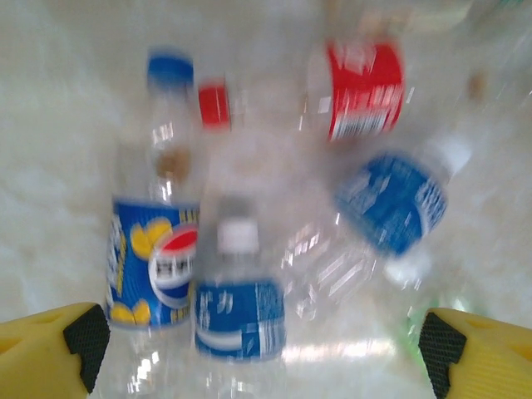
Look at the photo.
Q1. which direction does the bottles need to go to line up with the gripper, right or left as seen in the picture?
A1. right

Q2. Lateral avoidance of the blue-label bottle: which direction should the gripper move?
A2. right

